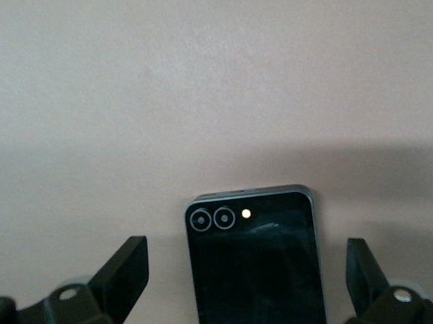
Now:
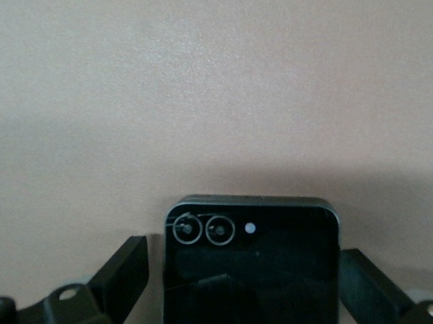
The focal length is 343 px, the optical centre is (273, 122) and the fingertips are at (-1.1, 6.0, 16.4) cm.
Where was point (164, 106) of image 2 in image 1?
[174, 108]
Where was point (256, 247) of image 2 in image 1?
[253, 227]
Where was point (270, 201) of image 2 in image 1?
[259, 191]
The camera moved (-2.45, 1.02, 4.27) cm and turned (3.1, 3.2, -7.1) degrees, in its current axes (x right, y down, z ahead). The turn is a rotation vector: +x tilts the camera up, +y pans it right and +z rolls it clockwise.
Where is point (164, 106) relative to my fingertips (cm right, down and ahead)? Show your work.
Match in image 1: (174, 108)
Lens distortion: small
Without the rotation = (174, 108) rotated by (-3.1, -3.2, 7.1) degrees = (155, 113)
Disparity in x = 155 − 164 = -9 px, too small to triangulate
Estimated depth ≈ 15.5 cm
Right of the camera = (x − centre x) × depth ÷ focal length = (164 − 273) × 15.5 ÷ 343 = -4.9 cm
Down from the camera = (y − centre y) × depth ÷ focal length = (106 − 122) × 15.5 ÷ 343 = -0.7 cm
Offset = (right, down, depth) − fingertips = (-4.9, -0.7, 15.5) − (-1.1, 6.0, 16.4) = (-3.8, -6.7, -0.9) cm
Between the fingers? no
